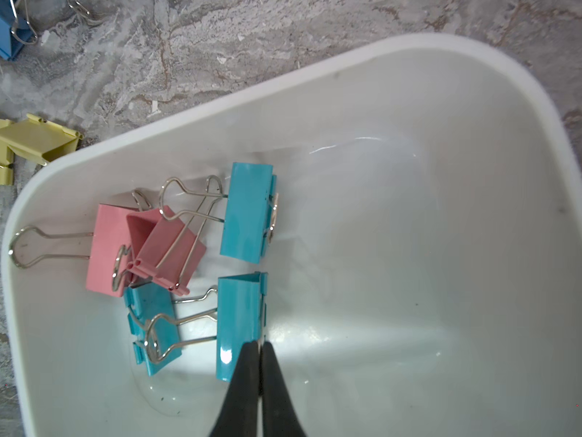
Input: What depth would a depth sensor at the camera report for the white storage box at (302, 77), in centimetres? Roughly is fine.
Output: 10 cm.
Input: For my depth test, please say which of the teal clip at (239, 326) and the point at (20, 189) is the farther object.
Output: The point at (20, 189).
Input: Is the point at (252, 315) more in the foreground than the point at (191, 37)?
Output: Yep.
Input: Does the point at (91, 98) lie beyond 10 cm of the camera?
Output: Yep.
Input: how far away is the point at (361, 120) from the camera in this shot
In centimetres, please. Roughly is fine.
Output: 14 cm.
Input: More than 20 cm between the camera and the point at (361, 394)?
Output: Nope.
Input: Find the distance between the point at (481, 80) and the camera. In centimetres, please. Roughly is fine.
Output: 10 cm.
